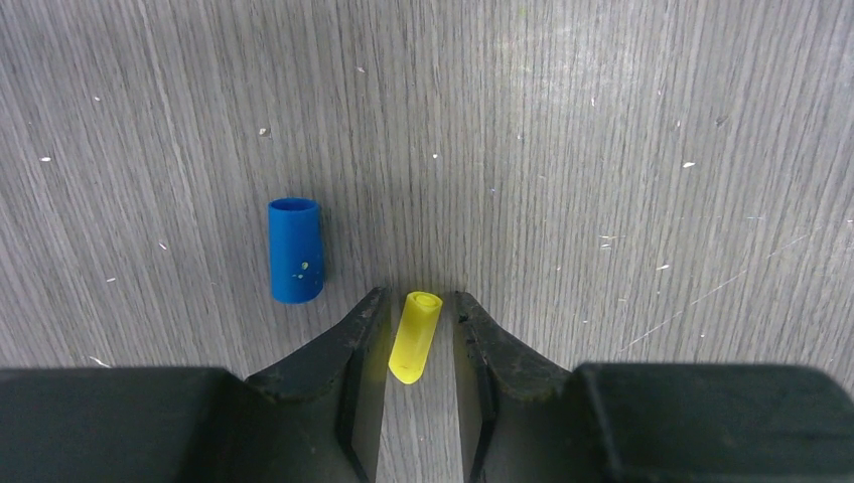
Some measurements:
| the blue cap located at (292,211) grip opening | 1.6 centimeters |
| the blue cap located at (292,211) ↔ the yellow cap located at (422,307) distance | 5.2 centimeters |
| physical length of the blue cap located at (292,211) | 3.3 centimeters |
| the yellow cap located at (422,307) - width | 1.2 centimeters |
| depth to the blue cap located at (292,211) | 12.7 centimeters |
